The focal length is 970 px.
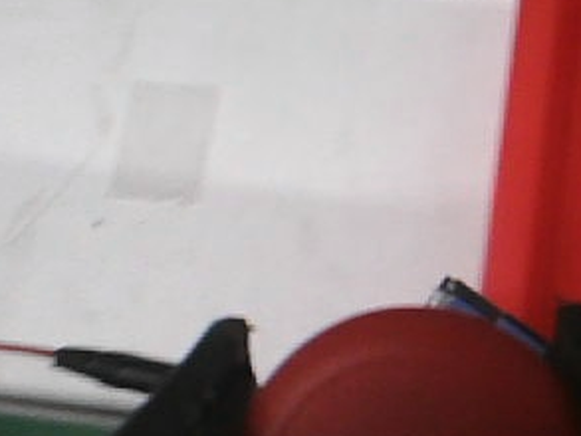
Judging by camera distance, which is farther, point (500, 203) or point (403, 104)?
point (403, 104)

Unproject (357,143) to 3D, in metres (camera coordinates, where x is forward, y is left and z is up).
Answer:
(0.322, -0.022, 0.025)

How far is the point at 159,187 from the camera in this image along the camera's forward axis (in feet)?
1.074

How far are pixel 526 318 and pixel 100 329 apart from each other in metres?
0.132

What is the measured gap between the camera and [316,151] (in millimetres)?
324

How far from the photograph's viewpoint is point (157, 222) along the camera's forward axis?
324 mm

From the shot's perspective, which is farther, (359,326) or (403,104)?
(403,104)

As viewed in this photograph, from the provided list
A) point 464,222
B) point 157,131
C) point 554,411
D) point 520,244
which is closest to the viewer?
point 554,411

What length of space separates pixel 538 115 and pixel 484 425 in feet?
0.680

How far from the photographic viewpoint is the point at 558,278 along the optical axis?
301 millimetres

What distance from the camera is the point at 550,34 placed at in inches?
11.40

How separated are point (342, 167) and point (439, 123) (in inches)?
1.39

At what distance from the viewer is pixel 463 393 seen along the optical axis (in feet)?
0.297

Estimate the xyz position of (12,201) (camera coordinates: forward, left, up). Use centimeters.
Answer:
(33.2, 9.0, 0.6)

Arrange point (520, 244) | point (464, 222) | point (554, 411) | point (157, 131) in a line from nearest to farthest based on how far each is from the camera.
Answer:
point (554, 411) < point (520, 244) < point (464, 222) < point (157, 131)

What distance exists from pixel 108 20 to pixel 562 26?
15.7 centimetres

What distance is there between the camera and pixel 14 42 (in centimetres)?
34.8

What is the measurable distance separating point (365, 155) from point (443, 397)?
23.4 centimetres

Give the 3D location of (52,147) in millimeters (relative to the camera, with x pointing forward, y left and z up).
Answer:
(336, 79, 24)

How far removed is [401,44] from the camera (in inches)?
12.90

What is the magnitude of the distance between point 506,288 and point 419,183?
5.6 cm

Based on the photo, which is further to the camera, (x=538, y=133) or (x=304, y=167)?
(x=304, y=167)

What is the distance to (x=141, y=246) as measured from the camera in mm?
322
